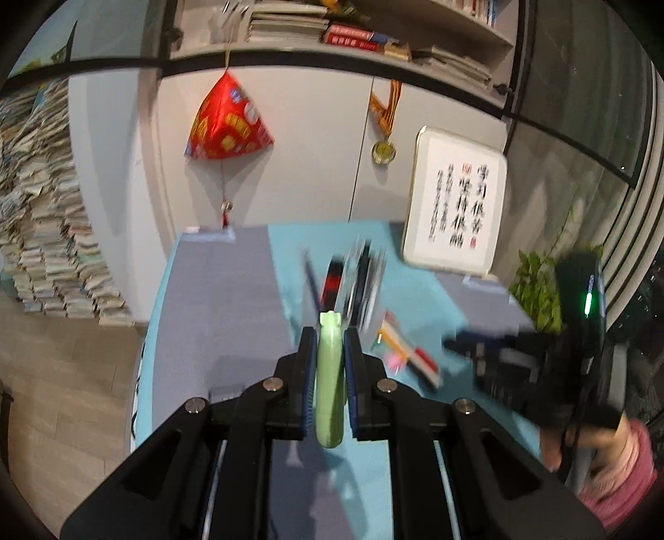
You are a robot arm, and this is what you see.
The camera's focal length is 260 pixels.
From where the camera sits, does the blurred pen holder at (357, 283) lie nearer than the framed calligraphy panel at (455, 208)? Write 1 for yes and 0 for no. 1
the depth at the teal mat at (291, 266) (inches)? approximately 15.3 inches
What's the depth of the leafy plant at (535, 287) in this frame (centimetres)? approximately 52.7 centimetres
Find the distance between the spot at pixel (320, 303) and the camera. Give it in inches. approximately 9.2 inches
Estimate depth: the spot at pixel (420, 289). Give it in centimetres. approximately 38.5 centimetres
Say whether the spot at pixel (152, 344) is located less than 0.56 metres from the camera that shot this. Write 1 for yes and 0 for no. 1
